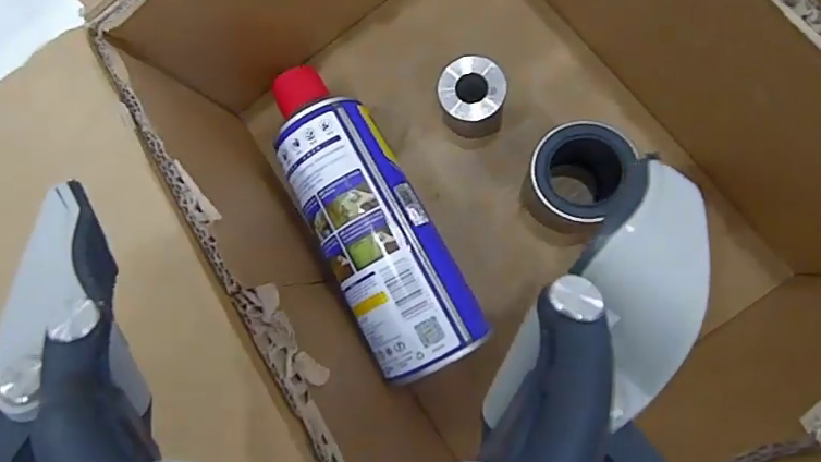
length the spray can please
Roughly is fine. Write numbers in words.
nineteen centimetres
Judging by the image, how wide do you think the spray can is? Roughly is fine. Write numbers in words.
six centimetres
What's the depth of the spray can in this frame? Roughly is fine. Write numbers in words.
twenty-seven centimetres
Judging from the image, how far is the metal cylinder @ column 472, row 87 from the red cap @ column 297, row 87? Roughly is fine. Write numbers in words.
eleven centimetres
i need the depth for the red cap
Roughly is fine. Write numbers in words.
thirty-two centimetres
